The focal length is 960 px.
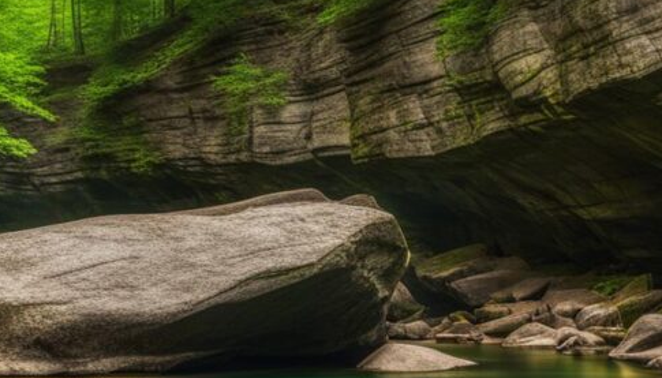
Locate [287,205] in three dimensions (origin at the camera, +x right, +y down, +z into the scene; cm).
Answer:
(-58, 22, 1285)

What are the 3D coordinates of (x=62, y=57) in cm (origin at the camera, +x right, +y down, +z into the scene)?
(-923, -450, 3321)

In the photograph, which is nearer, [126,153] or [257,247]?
[257,247]

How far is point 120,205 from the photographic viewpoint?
103ft

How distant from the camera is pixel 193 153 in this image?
26893 millimetres

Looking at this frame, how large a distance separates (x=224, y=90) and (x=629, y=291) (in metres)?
12.0

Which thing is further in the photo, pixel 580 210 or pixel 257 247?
pixel 580 210

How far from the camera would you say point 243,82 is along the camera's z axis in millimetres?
24863

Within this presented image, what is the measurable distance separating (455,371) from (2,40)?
17.0 meters

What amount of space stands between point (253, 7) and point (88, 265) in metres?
16.2

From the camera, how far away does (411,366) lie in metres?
12.8

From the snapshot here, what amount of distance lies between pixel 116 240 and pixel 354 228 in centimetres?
292

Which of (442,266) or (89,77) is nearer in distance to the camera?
(442,266)

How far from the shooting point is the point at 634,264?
68.2 feet

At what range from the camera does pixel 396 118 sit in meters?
21.4

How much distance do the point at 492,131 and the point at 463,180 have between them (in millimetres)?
3249

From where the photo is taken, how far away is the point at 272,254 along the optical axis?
1142 centimetres

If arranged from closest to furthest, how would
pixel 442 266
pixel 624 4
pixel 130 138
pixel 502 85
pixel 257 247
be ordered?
1. pixel 257 247
2. pixel 624 4
3. pixel 502 85
4. pixel 442 266
5. pixel 130 138

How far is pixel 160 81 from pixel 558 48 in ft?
47.5

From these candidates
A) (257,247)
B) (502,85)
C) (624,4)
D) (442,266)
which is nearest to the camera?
(257,247)

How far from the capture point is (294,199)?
45.2ft

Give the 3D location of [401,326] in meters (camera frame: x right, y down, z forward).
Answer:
(1.41, 2.73, 19.16)

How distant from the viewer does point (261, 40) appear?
2572cm
